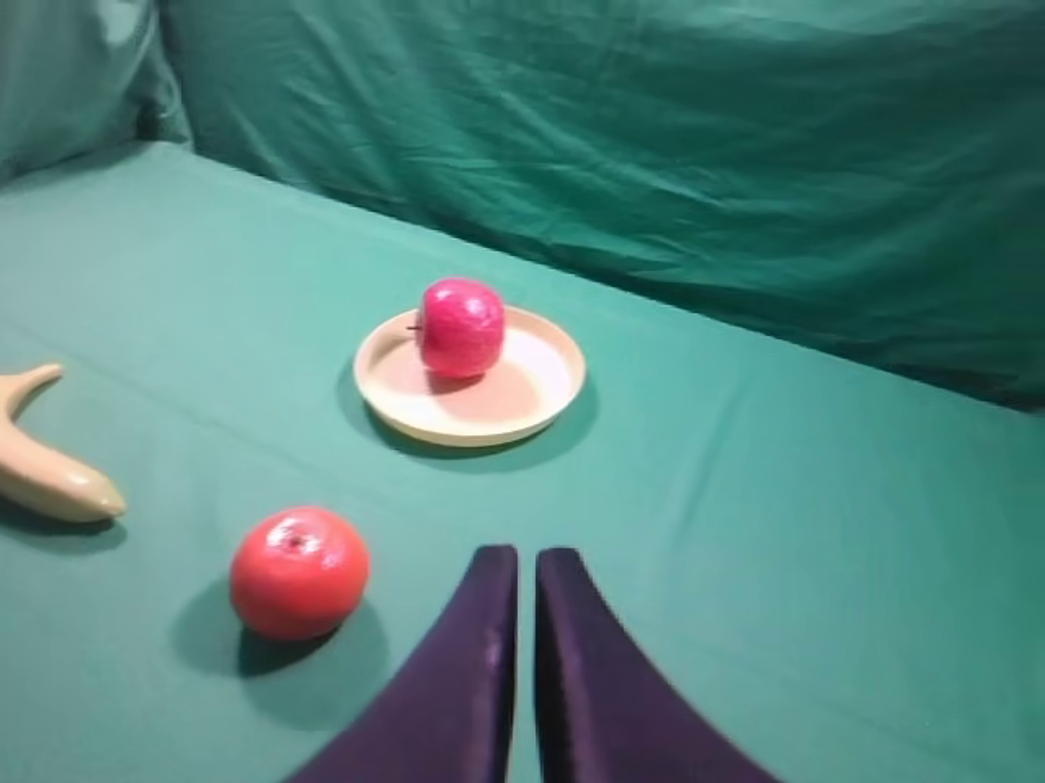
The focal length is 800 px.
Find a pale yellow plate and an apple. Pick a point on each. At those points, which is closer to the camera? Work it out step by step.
Pale yellow plate: pixel (510, 403), depth ≈ 64.4 cm
Apple: pixel (299, 571), depth ≈ 43.8 cm
Depths: 43.8 < 64.4
Answer: apple
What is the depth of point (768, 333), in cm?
79.0
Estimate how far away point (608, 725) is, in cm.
7.4
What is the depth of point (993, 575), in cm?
53.4
